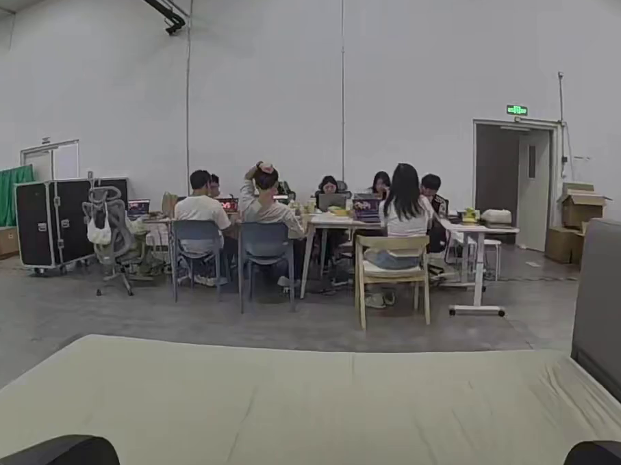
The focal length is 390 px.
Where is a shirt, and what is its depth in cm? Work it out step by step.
Location: (277, 211)
Edges: (241, 196), (303, 236)
Size in the image = sqrt((303 - 241)^2 + (236 - 196)^2) = 74 px
Real size: about 61.9 cm
Depth = focal length * real size / size in the image = 390 * 61.9 / 74 = 326.2 cm
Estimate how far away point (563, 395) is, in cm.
100.8
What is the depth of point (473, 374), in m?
1.195
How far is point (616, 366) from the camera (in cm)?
97.0
